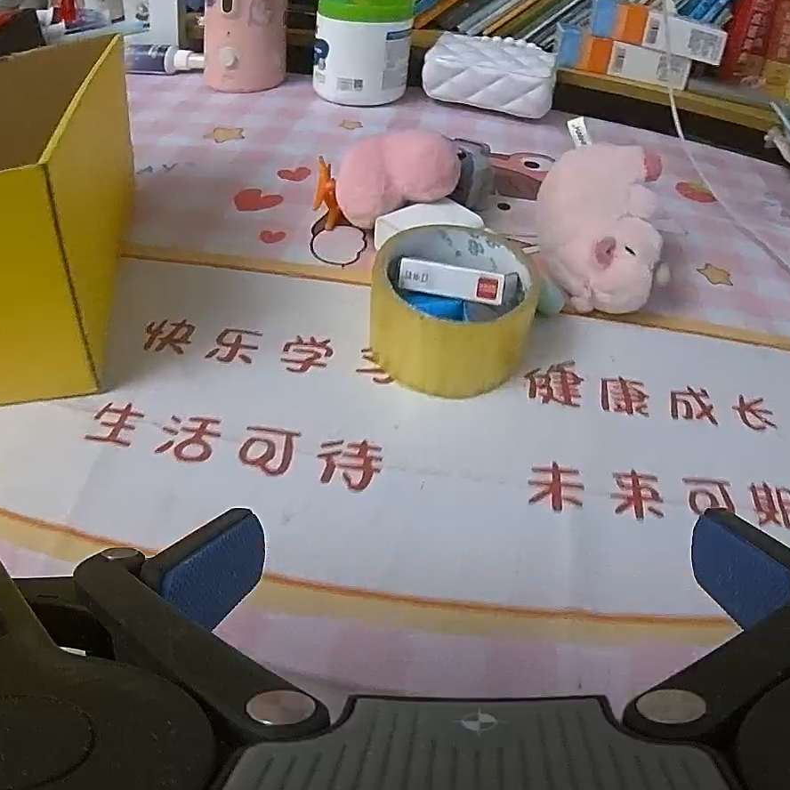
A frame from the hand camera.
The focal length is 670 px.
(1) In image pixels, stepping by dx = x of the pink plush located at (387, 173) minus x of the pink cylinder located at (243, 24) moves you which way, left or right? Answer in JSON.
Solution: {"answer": "right"}
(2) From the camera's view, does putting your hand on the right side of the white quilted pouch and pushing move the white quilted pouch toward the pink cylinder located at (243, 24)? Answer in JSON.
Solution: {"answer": "yes"}
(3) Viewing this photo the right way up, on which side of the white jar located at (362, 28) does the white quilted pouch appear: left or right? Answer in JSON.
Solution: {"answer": "right"}
